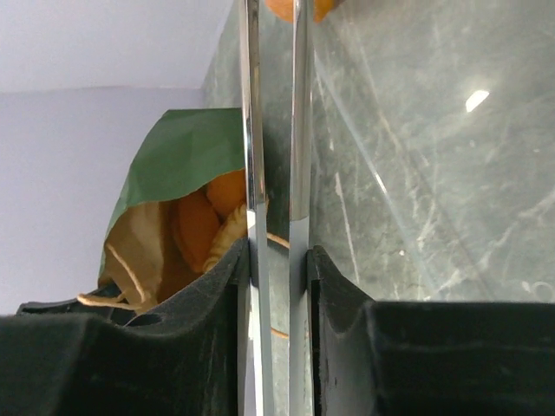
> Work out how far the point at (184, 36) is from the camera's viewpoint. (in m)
0.600 m
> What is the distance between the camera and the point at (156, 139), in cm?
40.1 cm
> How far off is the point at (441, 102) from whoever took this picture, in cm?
20.4 cm
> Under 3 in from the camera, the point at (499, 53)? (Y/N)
N
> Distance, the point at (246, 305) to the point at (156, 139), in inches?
12.9 in
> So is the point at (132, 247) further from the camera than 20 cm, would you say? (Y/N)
Y
